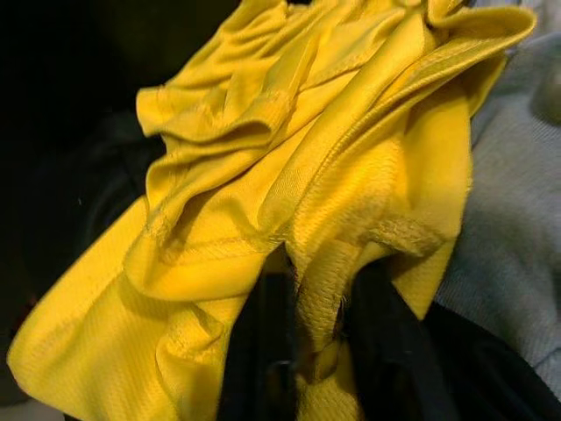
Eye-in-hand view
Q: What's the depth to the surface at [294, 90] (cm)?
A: 13.3 centimetres
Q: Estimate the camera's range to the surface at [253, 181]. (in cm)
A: 12.4 centimetres
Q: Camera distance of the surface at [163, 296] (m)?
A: 0.105 metres
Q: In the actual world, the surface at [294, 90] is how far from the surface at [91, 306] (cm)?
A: 10.3 centimetres
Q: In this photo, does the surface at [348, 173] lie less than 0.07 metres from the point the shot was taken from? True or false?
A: false
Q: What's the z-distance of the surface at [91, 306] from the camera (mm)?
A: 114 millimetres
